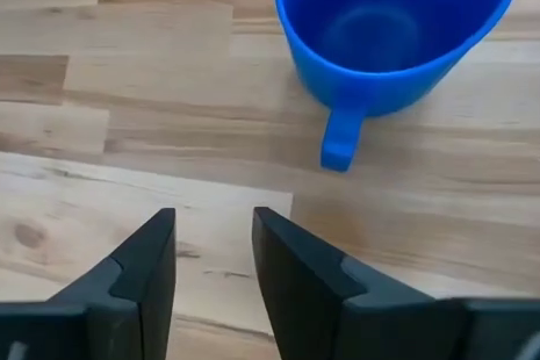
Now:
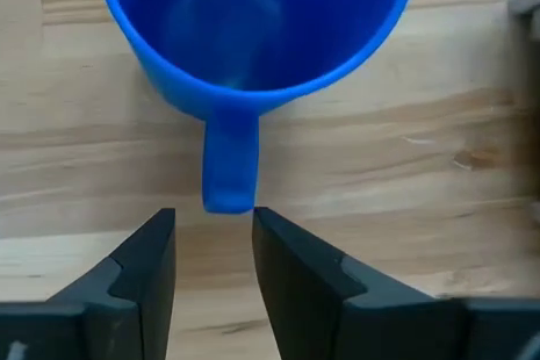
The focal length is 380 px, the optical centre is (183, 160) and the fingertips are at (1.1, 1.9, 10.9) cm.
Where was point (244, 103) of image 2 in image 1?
[363, 82]
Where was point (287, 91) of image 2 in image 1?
[405, 71]
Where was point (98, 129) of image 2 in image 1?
[254, 111]
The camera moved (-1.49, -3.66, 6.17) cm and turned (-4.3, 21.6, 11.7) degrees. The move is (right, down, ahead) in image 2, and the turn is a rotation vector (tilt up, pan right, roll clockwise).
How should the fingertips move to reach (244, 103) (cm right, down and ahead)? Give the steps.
Same point in image 1: (363, 82)
Lens distortion: small
Without the rotation = (363, 82) rotated by (4.3, -21.6, -11.7) degrees = (190, 41)
Shift in y = 41 − 103 = -62 px
Pixels from centre = 41 − 160 = -119 px
Depth = (focal length × move down − pixels from centre × move ahead) ÷ shift = (380 × (-3.66) − (-119) × 6.17) ÷ (-62) = (-1390.8 − (-734.23)) ÷ (-62) = -656.57 ÷ (-62) = 10.6 cm
Right of the camera = (x − centre x) × depth ÷ focal length = (244 − 183) × 10.6 ÷ 380 = 1.7 cm
Down from the camera = (y − centre y) × depth ÷ focal length = (103 − 160) × 10.6 ÷ 380 = -1.6 cm
From the fingertips = (right, down, depth) − fingertips = (1.7, -1.6, 10.6) − (1.1, 1.9, 10.9) = (0.6, -3.5, -0.3) cm
Between the fingers? no
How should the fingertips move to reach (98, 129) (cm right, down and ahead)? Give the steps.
Same point in image 1: (254, 111)
Lens distortion: small
Without the rotation = (254, 111) rotated by (4.3, -21.6, -11.7) degrees = (95, 82)
Shift in y = 82 − 129 = -47 px
Pixels from centre = 82 − 160 = -78 px
Depth = (focal length × move down − pixels from centre × move ahead) ÷ shift = (380 × (-3.66) − (-78) × 6.17) ÷ (-47) = (-1390.8 − (-481.26)) ÷ (-47) = -909.54 ÷ (-47) = 19.4 cm
Right of the camera = (x − centre x) × depth ÷ focal length = (98 − 183) × 19.4 ÷ 380 = -4.3 cm
Down from the camera = (y − centre y) × depth ÷ focal length = (129 − 160) × 19.4 ÷ 380 = -1.6 cm
From the fingertips = (right, down, depth) − fingertips = (-4.3, -1.6, 19.4) − (1.1, 1.9, 10.9) = (-5.4, -3.5, 8.5) cm
Between the fingers? no
